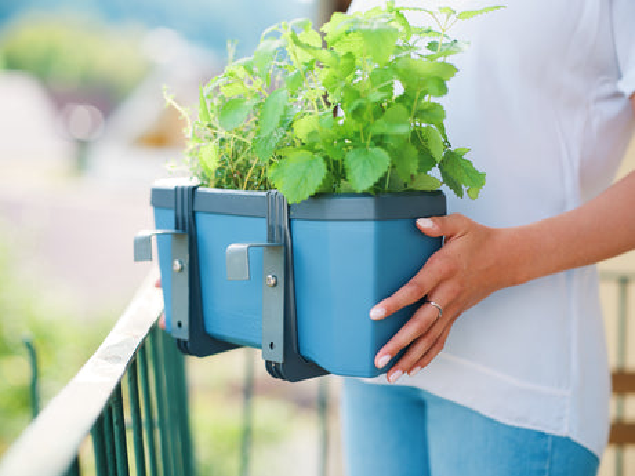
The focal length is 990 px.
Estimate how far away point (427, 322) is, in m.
0.985
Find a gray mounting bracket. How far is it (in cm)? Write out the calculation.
Pixel: (268, 291)
Edge pixels: (251, 243), (282, 362)
Span in the image = √((282 - 251)² + (362 - 243)²) = 123 px
Physical span ≈ 12.7 cm
Distance from the camera = focal length × physical span / span in the image = 990 × 12.7 / 123 = 102.2 cm
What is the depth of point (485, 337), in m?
1.116
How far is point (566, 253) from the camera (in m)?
1.056
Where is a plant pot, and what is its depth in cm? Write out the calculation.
Pixel: (320, 268)
Edge pixels: (160, 254), (412, 273)
Span in the image = √((412 - 160)² + (273 - 254)²) = 253 px
Physical span ≈ 25.3 cm
Distance from the camera = focal length × physical span / span in the image = 990 × 25.3 / 253 = 99.0 cm
